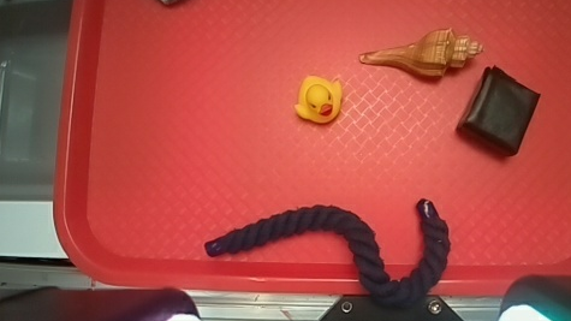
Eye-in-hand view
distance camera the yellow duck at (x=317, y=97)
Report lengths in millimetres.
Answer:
274
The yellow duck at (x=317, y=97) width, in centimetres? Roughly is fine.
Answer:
3
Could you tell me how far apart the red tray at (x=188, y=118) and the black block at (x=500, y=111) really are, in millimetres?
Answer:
226
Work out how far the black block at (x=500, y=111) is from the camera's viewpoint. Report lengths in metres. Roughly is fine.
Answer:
0.27
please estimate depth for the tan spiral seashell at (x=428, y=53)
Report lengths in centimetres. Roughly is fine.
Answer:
27
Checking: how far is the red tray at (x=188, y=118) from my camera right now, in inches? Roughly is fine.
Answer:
12
